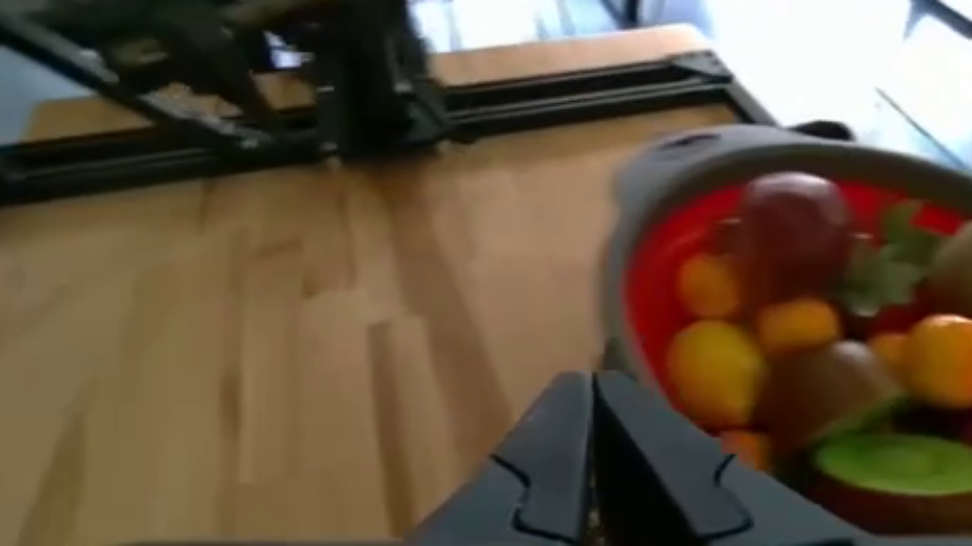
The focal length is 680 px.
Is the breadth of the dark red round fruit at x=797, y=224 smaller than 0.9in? No
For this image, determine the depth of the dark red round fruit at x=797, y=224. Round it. Maybe 10in.
